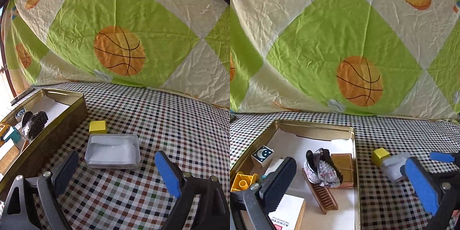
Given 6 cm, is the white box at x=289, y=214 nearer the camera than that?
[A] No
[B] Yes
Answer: [A] No
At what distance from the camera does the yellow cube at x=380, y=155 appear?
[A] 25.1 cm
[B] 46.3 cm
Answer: [A] 25.1 cm
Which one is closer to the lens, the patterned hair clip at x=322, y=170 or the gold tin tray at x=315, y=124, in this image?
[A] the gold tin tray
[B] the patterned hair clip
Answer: [B] the patterned hair clip
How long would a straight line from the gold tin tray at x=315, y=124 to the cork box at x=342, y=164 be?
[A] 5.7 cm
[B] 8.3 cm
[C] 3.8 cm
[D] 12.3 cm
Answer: [D] 12.3 cm
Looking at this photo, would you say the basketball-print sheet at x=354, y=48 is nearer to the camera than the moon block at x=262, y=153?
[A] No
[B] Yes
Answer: [A] No
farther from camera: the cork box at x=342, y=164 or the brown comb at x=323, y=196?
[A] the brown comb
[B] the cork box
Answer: [B] the cork box
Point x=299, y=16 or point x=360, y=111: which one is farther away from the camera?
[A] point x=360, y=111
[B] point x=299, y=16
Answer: [A] point x=360, y=111
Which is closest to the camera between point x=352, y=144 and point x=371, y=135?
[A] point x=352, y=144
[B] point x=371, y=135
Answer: [A] point x=352, y=144
